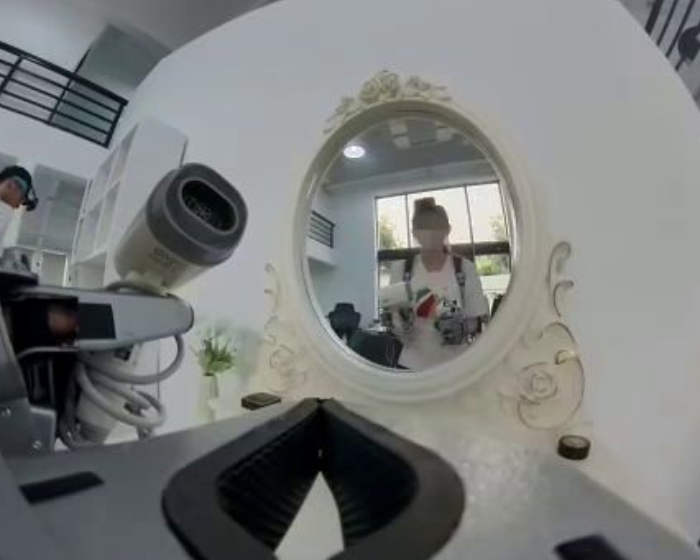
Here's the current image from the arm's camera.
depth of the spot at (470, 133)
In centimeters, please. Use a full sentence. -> Seen from the camera, the spot at (470, 133) lies at a depth of 44.9 cm.
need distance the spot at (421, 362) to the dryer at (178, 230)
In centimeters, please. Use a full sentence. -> The estimated distance from the dryer at (178, 230) to the spot at (421, 362) is 45.1 cm.
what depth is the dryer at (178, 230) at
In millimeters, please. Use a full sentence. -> The dryer at (178, 230) sits 123 mm from the camera.
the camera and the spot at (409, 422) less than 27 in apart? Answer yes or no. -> Yes.
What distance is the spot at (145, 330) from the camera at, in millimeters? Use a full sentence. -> The camera sees the spot at (145, 330) at a depth of 116 mm.
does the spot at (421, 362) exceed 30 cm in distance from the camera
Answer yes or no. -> Yes.
